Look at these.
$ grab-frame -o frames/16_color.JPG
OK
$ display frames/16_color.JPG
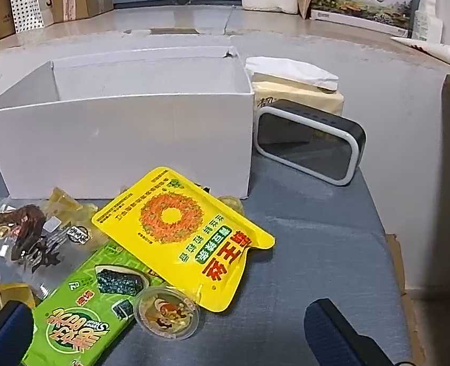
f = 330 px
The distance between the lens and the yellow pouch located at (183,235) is 23.7 centimetres.
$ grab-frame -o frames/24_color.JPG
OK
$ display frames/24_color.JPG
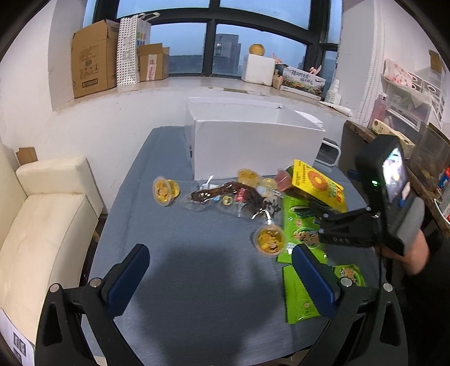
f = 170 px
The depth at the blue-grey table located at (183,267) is 19.8 centimetres.
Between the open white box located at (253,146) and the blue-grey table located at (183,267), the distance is 23.3 centimetres.
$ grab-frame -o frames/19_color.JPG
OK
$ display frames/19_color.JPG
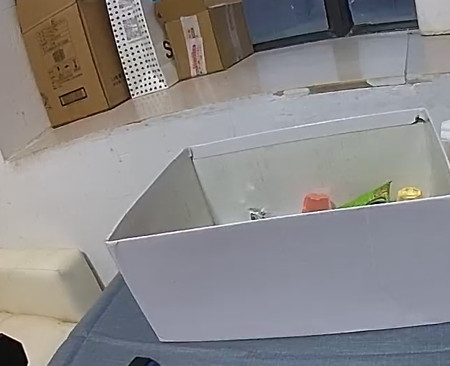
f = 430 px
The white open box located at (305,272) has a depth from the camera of 30.5 centimetres.
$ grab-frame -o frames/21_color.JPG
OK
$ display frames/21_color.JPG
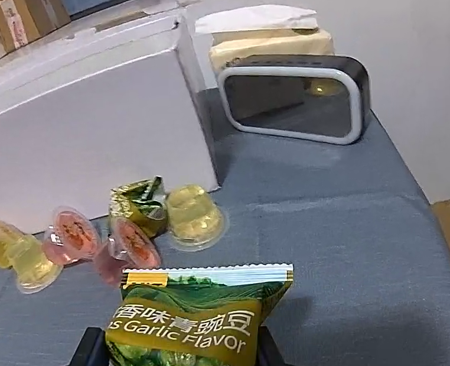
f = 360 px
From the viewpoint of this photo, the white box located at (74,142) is 25.4 centimetres away.
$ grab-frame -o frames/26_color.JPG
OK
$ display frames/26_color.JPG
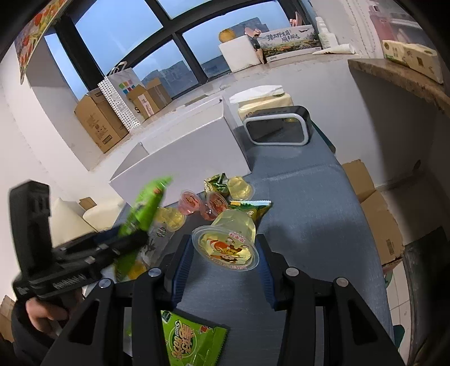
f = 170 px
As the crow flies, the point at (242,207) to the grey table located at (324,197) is 11.8 centimetres.
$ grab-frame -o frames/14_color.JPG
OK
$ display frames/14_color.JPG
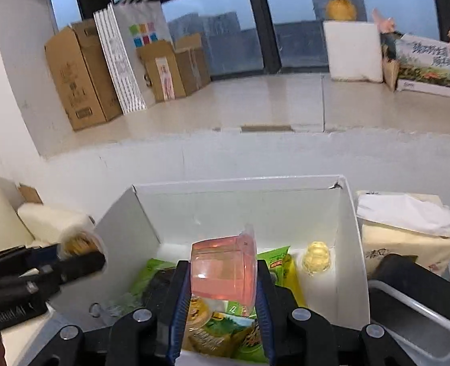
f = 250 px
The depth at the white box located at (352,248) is 19.4 centimetres.
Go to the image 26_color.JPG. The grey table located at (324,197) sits 20.8 centimetres from the camera.
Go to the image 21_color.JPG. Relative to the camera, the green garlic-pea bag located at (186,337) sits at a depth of 10.0 centimetres.
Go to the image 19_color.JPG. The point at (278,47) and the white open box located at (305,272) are 93.2 centimetres apart.
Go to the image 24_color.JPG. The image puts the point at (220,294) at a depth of 17.8 centimetres.
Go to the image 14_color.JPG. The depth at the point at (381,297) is 18.4 centimetres.
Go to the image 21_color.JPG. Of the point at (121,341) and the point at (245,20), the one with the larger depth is the point at (245,20).
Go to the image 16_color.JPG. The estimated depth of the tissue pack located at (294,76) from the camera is 41.7 centimetres.
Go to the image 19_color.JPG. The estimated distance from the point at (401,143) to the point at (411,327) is 21.2 centimetres.
